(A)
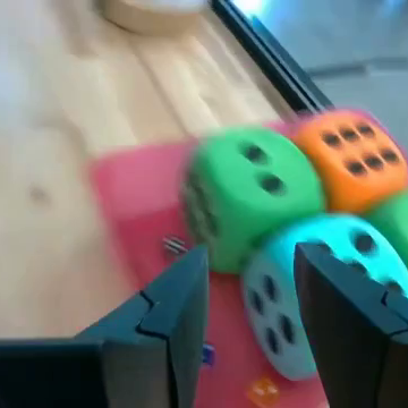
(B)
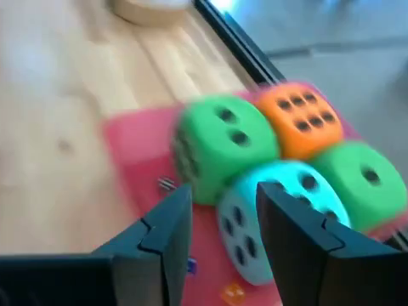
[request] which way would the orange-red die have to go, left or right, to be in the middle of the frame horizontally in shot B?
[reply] Left
